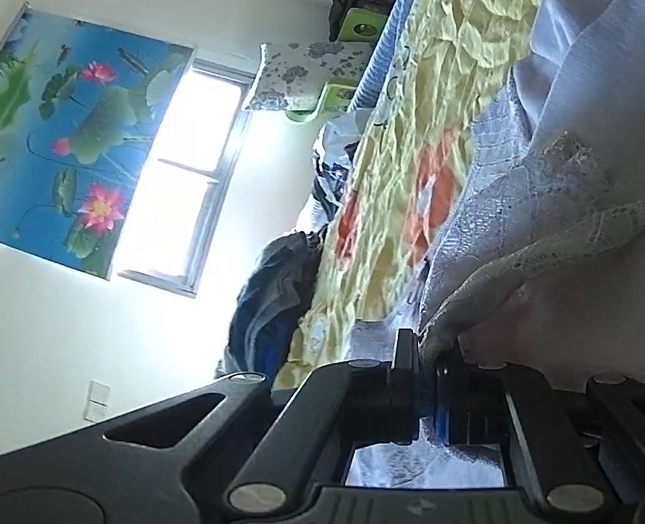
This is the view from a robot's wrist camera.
### Find the depth of pixel column 188, row 246. Tell me briefly.
Estimated at 2.43 meters.

### Tell me: pixel column 528, row 84 or pixel column 232, row 278, which is nearer the camera? Tell me briefly.
Pixel column 528, row 84.

### From pixel column 528, row 84, how far is pixel column 188, row 246? Tell me briefly.
Somewhere around 2.32 meters.

